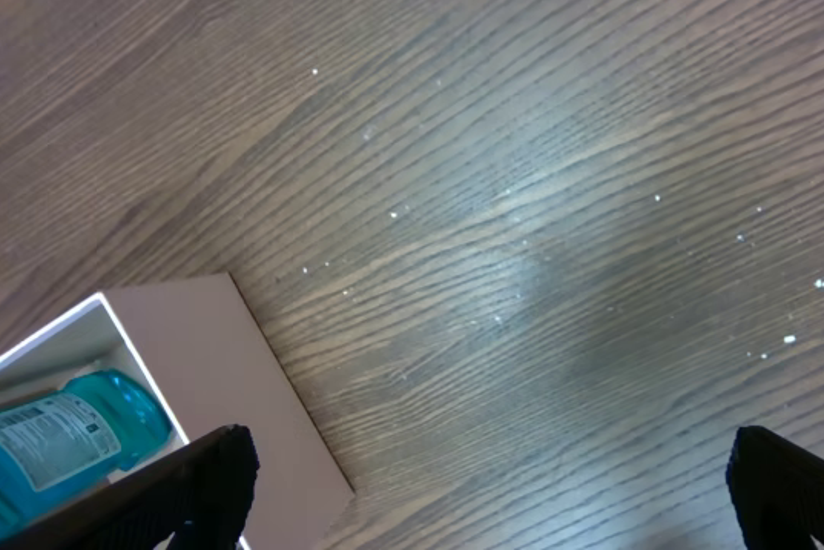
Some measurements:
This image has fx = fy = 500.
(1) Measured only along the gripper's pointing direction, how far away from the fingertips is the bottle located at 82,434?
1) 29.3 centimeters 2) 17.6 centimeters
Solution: 2) 17.6 centimeters
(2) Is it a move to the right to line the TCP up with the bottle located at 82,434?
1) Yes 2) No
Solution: 2) No
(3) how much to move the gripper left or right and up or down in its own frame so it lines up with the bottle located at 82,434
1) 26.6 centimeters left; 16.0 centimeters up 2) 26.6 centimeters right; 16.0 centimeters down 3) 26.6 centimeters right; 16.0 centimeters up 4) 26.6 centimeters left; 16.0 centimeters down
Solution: 4) 26.6 centimeters left; 16.0 centimeters down
